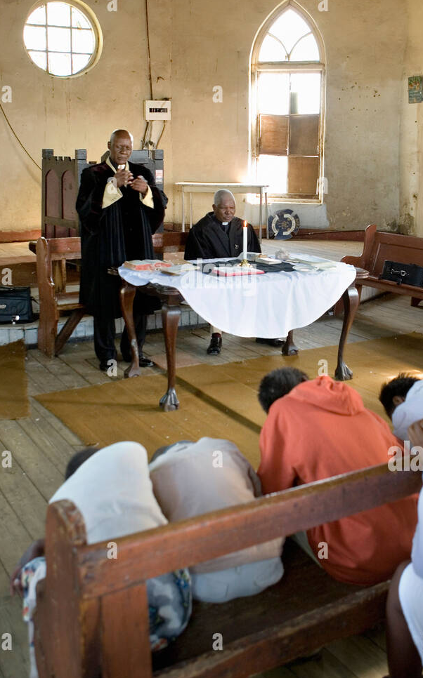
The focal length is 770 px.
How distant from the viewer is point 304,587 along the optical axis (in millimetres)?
2573

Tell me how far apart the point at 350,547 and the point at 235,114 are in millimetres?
9744

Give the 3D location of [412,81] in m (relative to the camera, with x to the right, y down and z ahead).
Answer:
(2.85, -3.65, 10.71)

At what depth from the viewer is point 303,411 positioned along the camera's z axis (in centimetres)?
271

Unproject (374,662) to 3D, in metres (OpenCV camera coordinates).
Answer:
(0.57, 1.14, 2.73)

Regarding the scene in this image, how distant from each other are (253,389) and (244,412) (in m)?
0.50

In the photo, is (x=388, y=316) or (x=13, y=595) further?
(x=388, y=316)

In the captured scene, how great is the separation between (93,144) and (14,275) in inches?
143

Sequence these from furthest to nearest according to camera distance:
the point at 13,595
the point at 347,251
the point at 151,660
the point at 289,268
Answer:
1. the point at 347,251
2. the point at 289,268
3. the point at 13,595
4. the point at 151,660

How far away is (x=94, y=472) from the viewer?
2183mm

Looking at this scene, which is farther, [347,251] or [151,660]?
[347,251]

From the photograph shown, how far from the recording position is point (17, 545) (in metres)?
3.45

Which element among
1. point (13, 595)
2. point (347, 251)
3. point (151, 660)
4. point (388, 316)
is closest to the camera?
point (151, 660)

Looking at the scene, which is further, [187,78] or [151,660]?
[187,78]

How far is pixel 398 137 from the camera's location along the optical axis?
11.1m

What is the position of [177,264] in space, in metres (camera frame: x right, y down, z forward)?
(-0.25, -0.55, 5.62)

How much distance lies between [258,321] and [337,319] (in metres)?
2.73

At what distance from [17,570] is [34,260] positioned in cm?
712

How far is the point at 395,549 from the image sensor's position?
262 centimetres

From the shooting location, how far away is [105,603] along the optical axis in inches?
72.0

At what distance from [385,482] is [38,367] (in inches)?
169

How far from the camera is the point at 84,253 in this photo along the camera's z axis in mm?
6051

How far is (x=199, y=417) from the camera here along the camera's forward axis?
5.00 metres
